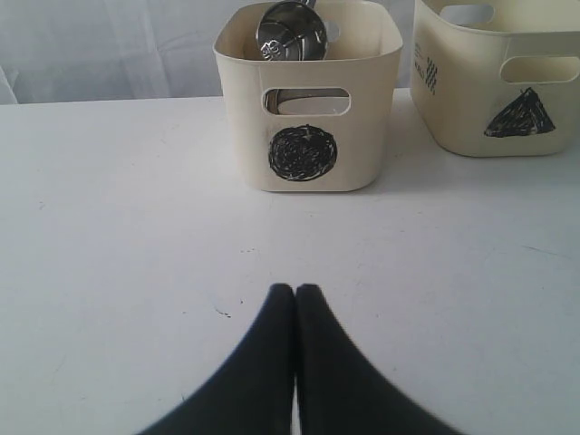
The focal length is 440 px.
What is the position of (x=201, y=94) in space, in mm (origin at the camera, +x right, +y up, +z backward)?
(-152, 179, -777)

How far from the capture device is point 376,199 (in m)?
0.46

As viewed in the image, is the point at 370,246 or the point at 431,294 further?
the point at 370,246

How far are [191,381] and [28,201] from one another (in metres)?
0.31

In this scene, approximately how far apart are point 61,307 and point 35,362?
0.163 feet

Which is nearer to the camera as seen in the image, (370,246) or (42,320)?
(42,320)

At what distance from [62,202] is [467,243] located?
0.41 meters

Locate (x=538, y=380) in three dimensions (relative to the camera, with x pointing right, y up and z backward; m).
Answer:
(0.158, -0.115, -0.285)

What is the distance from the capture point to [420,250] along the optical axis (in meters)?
0.39

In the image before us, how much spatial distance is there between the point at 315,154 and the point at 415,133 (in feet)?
0.64

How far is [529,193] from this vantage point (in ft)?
1.49

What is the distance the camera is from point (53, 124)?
646mm

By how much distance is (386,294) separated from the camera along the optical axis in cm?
34.8

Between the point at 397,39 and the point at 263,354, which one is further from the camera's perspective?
the point at 397,39

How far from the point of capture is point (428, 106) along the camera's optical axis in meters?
0.56

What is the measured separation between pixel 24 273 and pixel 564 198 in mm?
508

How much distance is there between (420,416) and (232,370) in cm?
3.1

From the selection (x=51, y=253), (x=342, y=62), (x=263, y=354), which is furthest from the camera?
(x=51, y=253)

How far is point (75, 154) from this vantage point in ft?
1.86

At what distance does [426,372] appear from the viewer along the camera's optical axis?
0.958 ft

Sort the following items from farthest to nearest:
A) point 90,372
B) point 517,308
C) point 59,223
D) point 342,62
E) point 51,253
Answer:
1. point 59,223
2. point 51,253
3. point 342,62
4. point 517,308
5. point 90,372

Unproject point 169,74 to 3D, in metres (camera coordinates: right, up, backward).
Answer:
(-0.203, 0.208, -0.758)

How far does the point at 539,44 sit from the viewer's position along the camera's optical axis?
1.371 ft
